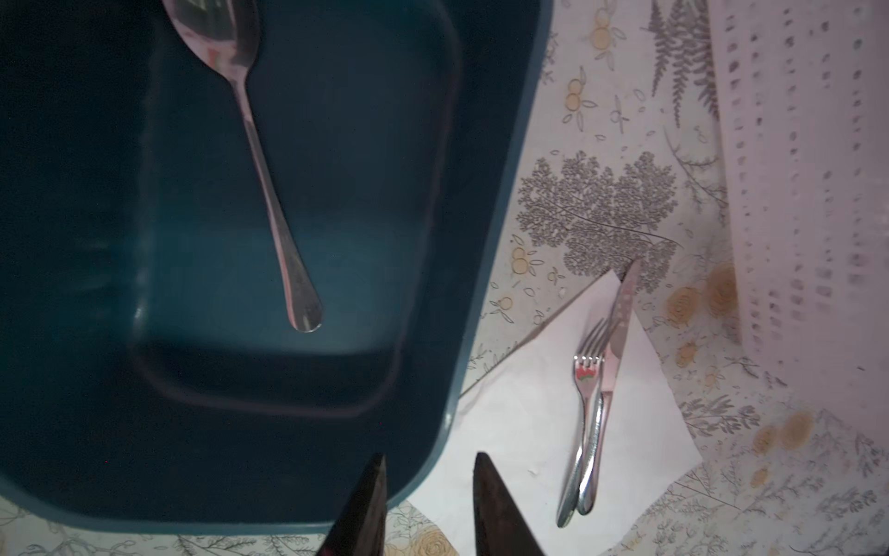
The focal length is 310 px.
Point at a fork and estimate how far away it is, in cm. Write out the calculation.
Position in the image: (588, 357)
Endpoints: (570, 518), (595, 325)
Span in pixels = sqrt((595 - 570)**2 + (518 - 325)**2) = 195 px
True span ~ 14.8 cm
Depth = focal length * true span / span in pixels = 310 * 14.8 / 195 = 23.5 cm
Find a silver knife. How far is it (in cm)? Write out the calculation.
Position in the image: (622, 311)
Endpoints: (580, 513), (631, 263)
Span in pixels = sqrt((631 - 580)**2 + (513 - 263)**2) = 255 px
True span ~ 18.7 cm
Depth = focal length * true span / span in pixels = 310 * 18.7 / 255 = 22.7 cm
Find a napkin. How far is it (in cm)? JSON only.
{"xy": [516, 420], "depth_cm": 21.9}
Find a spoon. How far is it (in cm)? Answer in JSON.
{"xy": [217, 26], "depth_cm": 13.1}
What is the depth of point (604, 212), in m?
0.206
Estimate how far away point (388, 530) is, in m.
0.215
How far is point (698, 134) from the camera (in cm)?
21.2
